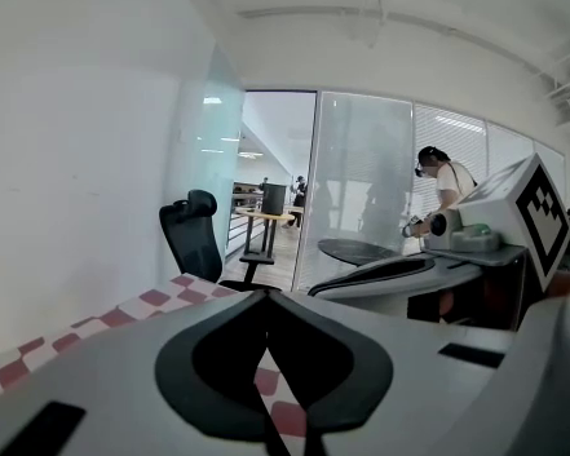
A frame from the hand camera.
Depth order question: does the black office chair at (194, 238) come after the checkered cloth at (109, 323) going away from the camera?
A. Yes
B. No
A. Yes
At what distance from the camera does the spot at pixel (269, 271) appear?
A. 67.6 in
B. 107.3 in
B. 107.3 in
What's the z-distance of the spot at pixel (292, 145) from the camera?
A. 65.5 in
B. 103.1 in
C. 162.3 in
B. 103.1 in
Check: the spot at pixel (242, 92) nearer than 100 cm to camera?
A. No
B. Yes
A. No
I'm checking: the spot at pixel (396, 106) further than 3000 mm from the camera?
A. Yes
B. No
B. No
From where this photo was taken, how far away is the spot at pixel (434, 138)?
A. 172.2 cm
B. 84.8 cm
A. 172.2 cm
